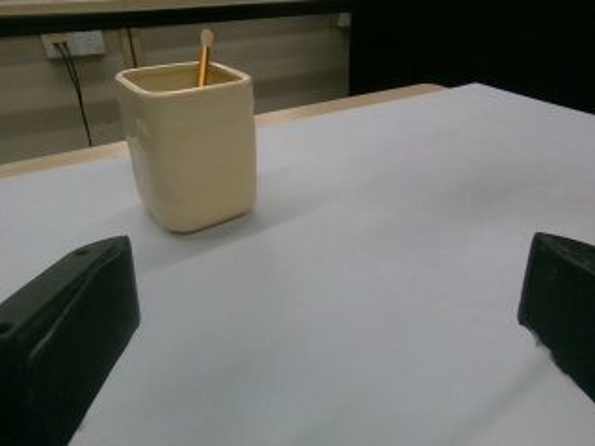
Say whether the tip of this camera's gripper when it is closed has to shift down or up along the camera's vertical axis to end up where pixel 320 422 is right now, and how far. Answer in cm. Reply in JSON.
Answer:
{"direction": "down", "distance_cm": 8.6}

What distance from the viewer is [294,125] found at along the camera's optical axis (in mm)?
521

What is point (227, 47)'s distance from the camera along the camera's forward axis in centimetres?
156.1

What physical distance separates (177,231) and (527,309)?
26.2 centimetres

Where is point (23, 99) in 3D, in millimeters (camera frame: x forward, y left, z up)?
(1227, 854, 385)

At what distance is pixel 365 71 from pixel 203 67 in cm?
131.5

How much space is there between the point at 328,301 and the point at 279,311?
3.1cm

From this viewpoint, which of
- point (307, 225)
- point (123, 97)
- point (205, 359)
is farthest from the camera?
point (307, 225)

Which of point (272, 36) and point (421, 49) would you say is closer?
point (421, 49)

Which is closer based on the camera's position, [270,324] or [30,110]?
[270,324]

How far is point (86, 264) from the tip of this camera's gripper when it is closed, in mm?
62

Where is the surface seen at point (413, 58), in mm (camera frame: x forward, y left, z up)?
(1503, -431, 612)

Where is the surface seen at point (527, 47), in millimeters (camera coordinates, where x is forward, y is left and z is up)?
(1112, -629, 482)

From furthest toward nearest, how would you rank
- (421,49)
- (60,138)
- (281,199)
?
(421,49) > (60,138) > (281,199)

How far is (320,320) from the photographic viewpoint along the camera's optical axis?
0.241 meters

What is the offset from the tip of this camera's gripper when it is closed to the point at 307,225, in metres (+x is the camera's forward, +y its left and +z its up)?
(0.214, -0.001, 0.005)

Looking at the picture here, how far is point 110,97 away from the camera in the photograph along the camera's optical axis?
1.380m

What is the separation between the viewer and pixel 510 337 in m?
0.233

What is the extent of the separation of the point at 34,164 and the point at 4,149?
1.026 metres

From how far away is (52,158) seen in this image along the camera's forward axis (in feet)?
1.569

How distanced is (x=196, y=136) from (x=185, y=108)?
0.021 metres

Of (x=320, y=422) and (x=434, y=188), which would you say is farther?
(x=434, y=188)

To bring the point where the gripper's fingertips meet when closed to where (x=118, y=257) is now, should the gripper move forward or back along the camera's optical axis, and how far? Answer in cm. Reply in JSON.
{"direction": "back", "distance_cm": 3.6}

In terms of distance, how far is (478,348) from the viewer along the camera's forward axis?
226 mm

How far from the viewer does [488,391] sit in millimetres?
204

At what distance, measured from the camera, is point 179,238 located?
1.011 feet

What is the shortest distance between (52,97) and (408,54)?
1.239 metres
